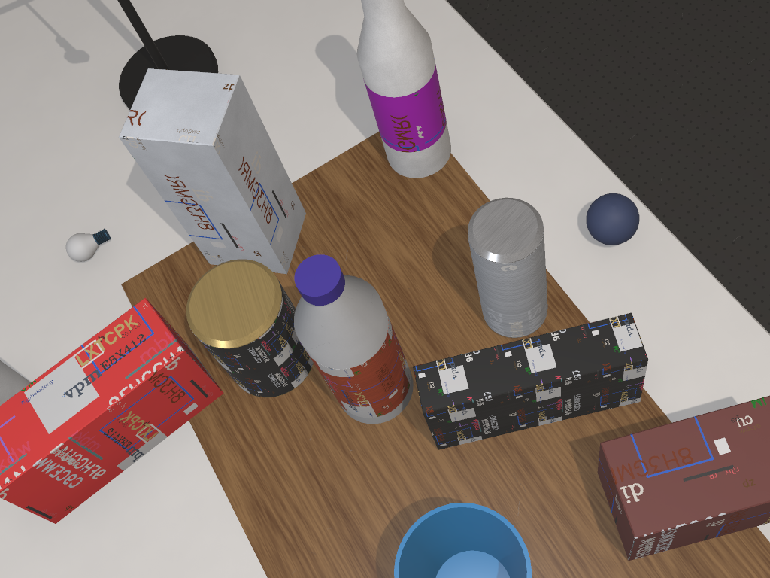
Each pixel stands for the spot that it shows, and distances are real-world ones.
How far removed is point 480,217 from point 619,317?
0.121 metres

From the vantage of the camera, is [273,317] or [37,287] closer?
[273,317]

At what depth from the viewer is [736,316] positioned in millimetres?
715

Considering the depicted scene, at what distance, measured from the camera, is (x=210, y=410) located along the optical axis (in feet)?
2.490

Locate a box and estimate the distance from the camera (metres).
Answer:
(98, 412), 0.673 metres

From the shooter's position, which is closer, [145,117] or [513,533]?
[513,533]

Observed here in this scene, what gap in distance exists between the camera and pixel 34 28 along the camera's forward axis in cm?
101.5

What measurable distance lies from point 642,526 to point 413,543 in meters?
0.150

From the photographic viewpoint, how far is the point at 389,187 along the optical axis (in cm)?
83.0

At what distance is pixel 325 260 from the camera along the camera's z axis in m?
0.577

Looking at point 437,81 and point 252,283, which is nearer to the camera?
point 252,283

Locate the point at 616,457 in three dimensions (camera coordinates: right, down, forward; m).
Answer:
(0.154, 0.113, 0.607)

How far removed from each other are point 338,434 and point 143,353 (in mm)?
165

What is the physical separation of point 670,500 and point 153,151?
0.433m

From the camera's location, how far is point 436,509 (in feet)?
1.995

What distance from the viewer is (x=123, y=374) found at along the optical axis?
68.4 cm

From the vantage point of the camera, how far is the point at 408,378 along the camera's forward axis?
2.345 ft

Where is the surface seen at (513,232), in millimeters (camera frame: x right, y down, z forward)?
(89, -39, 631)
